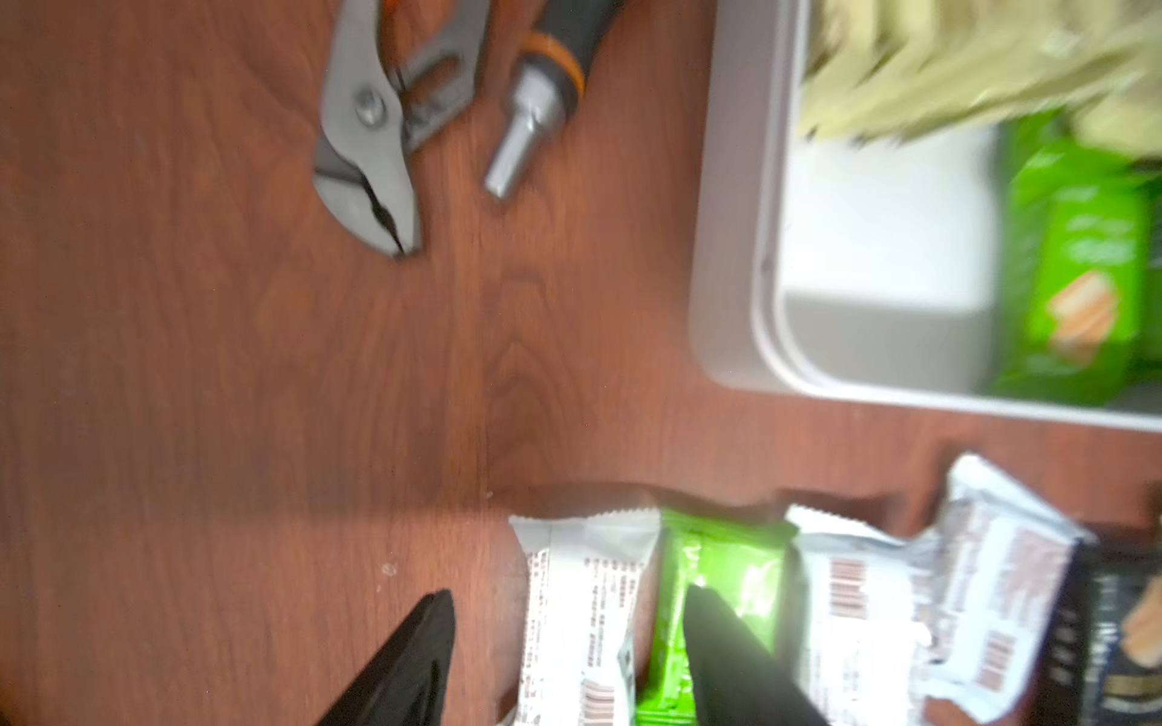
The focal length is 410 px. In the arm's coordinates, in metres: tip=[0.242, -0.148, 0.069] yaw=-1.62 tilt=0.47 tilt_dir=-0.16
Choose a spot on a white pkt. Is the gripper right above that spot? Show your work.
White pkt: pixel (587, 555)
Spot straight below the gripper: (566, 520)
Offset right in the image ~ 0.006 m
Offset up in the image ~ -0.010 m
Image right, in the arm's axes = (cos(yaw), sin(yaw)) = (cos(-1.62), sin(-1.62)) = (-0.049, -0.999)
Image up, in the arm's axes = (-sin(yaw), cos(yaw)) = (0.999, -0.049)
Move = offset right * image right + offset up * image up = 0.006 * (-0.049, -0.999) + (-0.010) * (0.999, -0.049) = (-0.010, -0.006) m
New position = tip + move = (0.242, -0.148) + (-0.010, -0.006) = (0.232, -0.154) m
Length of the move = sqrt((-0.010)**2 + (-0.006)**2) = 0.012 m
Lined up (within 0.02 m)? 0.012 < 0.02, so yes
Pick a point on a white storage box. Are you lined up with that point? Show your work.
White storage box: pixel (849, 243)
Spot straight below the gripper: (566, 520)
Offset right in the image ~ 0.109 m
Offset up in the image ~ 0.095 m
Image right, in the arm's axes = (cos(yaw), sin(yaw)) = (cos(-1.62), sin(-1.62)) = (-0.049, -0.999)
Image up, in the arm's axes = (-sin(yaw), cos(yaw)) = (0.999, -0.049)
Move = offset right * image right + offset up * image up = 0.109 * (-0.049, -0.999) + 0.095 * (0.999, -0.049) = (0.090, -0.114) m
New position = tip + move = (0.242, -0.148) + (0.090, -0.114) = (0.332, -0.262) m
Length of the move = sqrt(0.090**2 + (-0.114)**2) = 0.145 m
Lined up (within 0.02 m)? 0.145 >= 0.02, so no
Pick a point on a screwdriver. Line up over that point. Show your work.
Screwdriver: pixel (571, 28)
Spot straight below the gripper: (566, 520)
Offset right in the image ~ 0.001 m
Offset up in the image ~ 0.151 m
Image right, in the arm's axes = (cos(yaw), sin(yaw)) = (cos(-1.62), sin(-1.62)) = (-0.049, -0.999)
Image up, in the arm's axes = (-sin(yaw), cos(yaw)) = (0.999, -0.049)
Move = offset right * image right + offset up * image up = 0.001 * (-0.049, -0.999) + 0.151 * (0.999, -0.049) = (0.151, -0.008) m
New position = tip + move = (0.242, -0.148) + (0.151, -0.008) = (0.393, -0.156) m
Length of the move = sqrt(0.151**2 + (-0.008)**2) = 0.151 m
Lined up before the move (within 0.02 m)? 0.151 >= 0.02, so no
